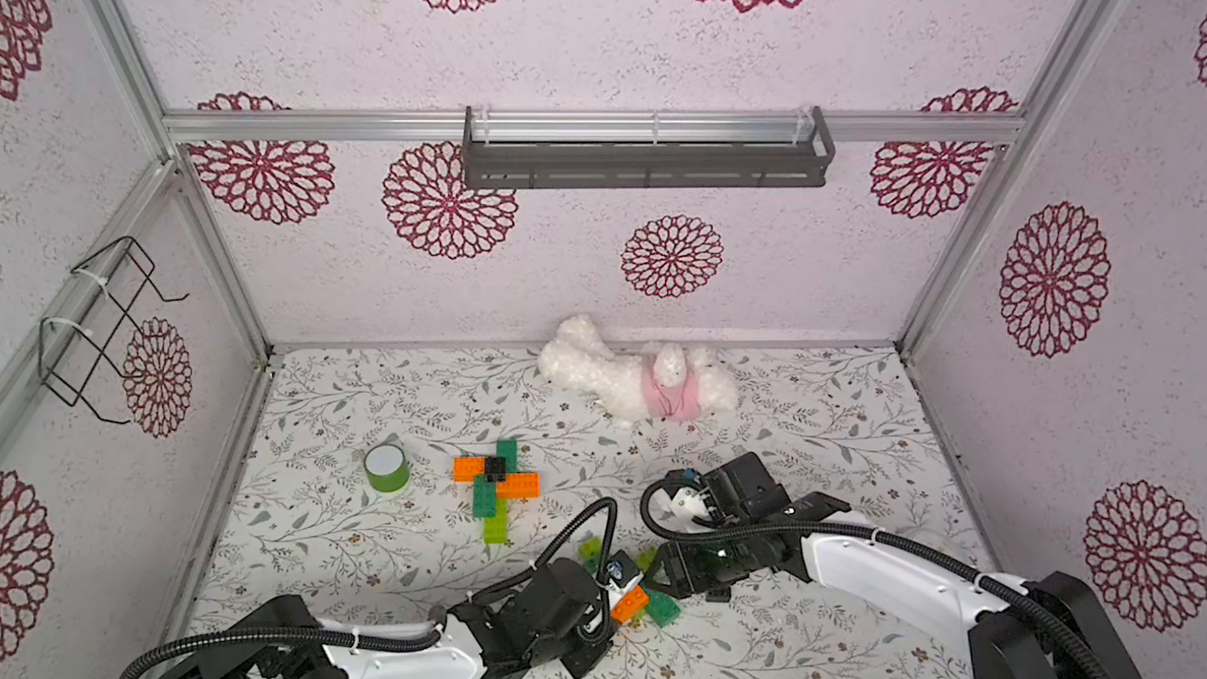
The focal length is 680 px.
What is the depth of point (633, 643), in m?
0.90
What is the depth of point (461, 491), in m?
1.04
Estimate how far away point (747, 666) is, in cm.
87.7
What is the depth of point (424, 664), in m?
0.55
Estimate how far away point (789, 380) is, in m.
1.19
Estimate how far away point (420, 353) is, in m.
1.23
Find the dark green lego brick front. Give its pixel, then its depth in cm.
(483, 488), 100.9 cm
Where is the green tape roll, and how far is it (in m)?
(387, 469), 1.004 m
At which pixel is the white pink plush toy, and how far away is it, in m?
(669, 381), 1.017 m
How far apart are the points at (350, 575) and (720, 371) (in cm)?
63.3
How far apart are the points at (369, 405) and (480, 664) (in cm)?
64.7
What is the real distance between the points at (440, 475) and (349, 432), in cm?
17.7
